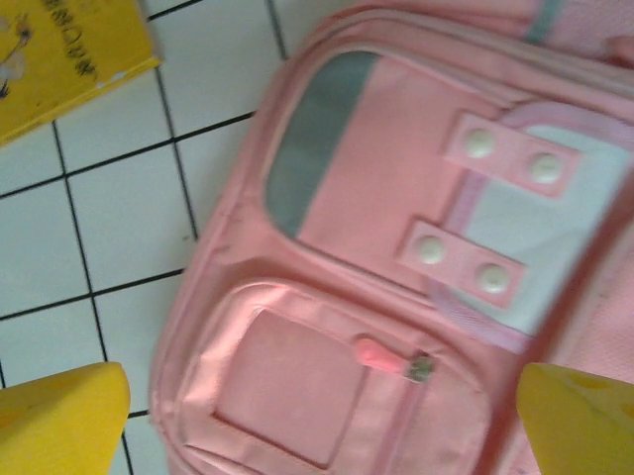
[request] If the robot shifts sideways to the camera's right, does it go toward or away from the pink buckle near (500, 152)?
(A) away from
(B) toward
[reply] B
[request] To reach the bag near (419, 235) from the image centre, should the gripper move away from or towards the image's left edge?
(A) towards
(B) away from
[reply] B
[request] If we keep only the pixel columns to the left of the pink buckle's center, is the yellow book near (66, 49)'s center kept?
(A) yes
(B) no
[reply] A
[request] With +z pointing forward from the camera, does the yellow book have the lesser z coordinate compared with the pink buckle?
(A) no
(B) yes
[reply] A
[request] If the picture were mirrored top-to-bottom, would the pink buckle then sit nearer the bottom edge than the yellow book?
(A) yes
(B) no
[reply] B
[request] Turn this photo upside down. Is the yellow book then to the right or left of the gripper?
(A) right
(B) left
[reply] A
